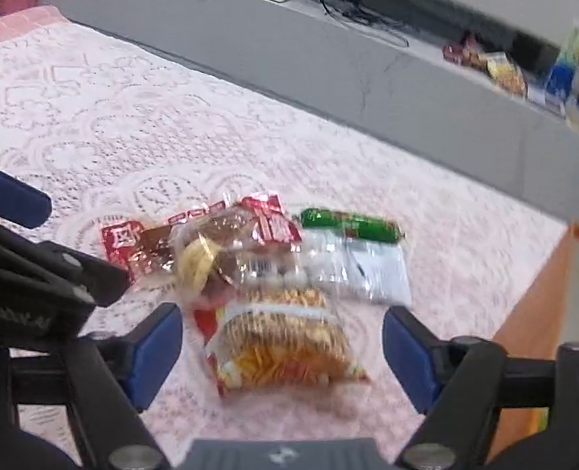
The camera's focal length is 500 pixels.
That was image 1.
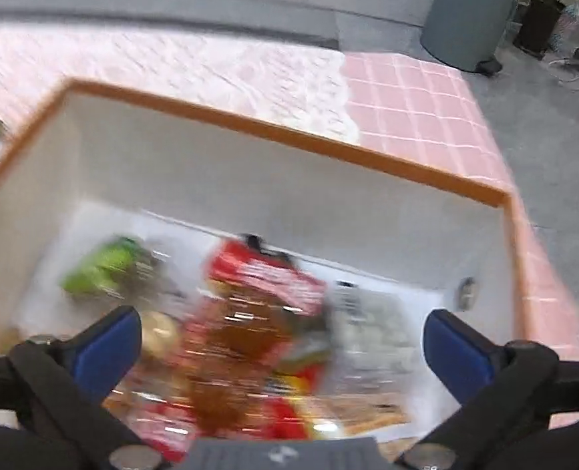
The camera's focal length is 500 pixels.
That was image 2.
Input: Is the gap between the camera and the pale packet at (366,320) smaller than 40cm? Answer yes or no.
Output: Yes.
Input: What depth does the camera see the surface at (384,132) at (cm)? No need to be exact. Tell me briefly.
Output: Maybe 49cm.
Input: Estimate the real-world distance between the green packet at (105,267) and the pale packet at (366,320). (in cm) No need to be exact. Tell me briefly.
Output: Straight line: 16cm.
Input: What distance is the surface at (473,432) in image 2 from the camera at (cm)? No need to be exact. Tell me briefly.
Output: Roughly 7cm.
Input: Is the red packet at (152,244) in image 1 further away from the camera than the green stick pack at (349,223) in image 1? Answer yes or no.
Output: No.
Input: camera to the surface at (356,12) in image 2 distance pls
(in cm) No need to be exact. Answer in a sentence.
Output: It's 149cm away.
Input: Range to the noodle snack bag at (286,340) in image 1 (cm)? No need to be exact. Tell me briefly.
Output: Maybe 26cm.
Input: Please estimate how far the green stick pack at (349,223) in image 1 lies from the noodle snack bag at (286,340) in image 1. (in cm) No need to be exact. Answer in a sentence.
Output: That's roughly 16cm.
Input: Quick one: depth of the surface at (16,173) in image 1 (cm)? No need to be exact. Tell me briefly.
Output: 37cm.
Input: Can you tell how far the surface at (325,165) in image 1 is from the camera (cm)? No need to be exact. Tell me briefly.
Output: Roughly 51cm.
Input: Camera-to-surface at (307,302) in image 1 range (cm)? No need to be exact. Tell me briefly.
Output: Estimated at 29cm.
